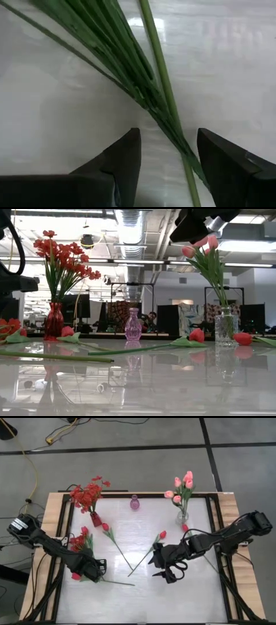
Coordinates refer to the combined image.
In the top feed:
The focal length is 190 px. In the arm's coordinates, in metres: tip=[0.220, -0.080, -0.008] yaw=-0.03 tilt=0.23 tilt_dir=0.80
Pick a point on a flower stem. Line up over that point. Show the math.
Flower stem: pixel (166, 85)
Where the gripper would land: (169, 137)
Offset right in the picture ≈ -0.003 m
Offset up in the picture ≈ 0.031 m
Picture right, in the arm's axes = (cos(yaw), sin(yaw)) = (cos(-0.03), sin(-0.03)) = (1.000, -0.030)
Picture up, in the arm's axes = (-sin(yaw), cos(yaw)) = (0.030, 1.000)
Move = offset right × picture right + offset up × picture up = -0.003 × (1.000, -0.030) + 0.031 × (0.030, 1.000) = (-0.002, 0.031) m
Goal = tip + move = (0.220, -0.080) + (-0.002, 0.031) = (0.218, -0.049) m
Distance to move = √((-0.002)² + 0.031²) = 0.031 m
Lined up to begin with (within 0.02 m)? 0.031 ≥ 0.02, so no
